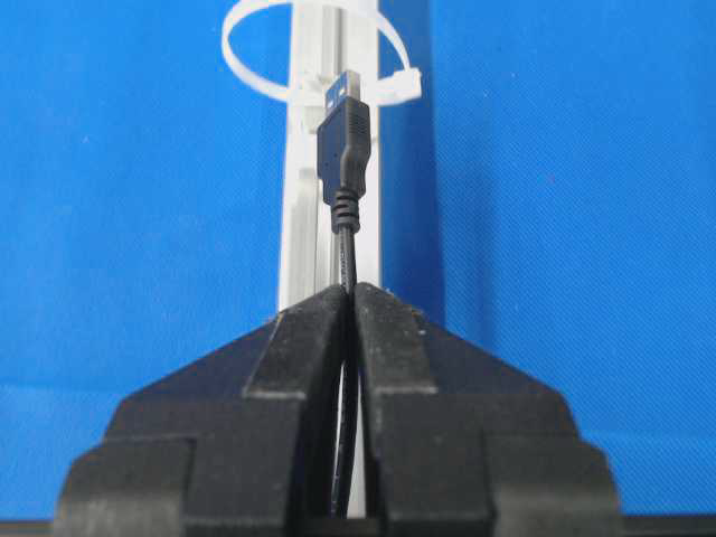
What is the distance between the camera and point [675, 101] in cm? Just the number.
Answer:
27.4
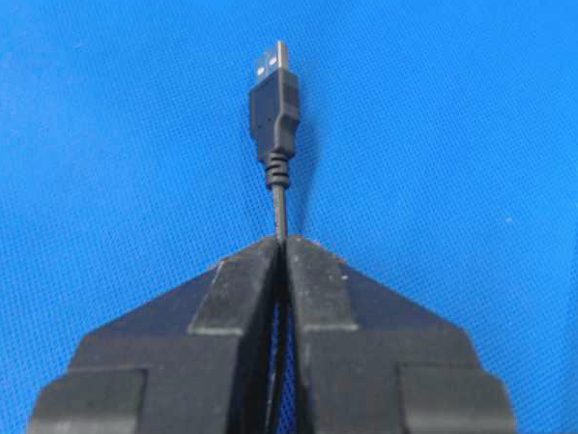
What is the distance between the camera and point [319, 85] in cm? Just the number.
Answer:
18.1
